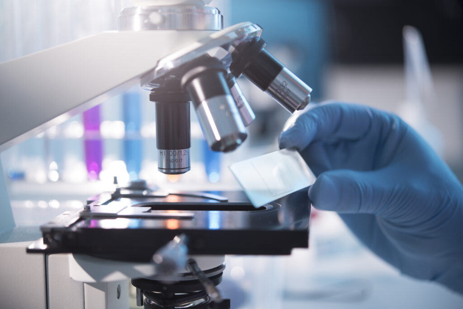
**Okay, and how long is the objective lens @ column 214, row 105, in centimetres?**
Approximately 4.1 centimetres

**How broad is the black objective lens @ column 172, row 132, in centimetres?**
Approximately 1.7 centimetres

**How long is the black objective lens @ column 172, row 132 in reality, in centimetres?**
Approximately 4.0 centimetres

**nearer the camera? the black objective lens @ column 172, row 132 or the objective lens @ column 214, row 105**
The objective lens

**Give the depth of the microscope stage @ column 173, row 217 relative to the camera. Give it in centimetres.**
Approximately 31.2 centimetres

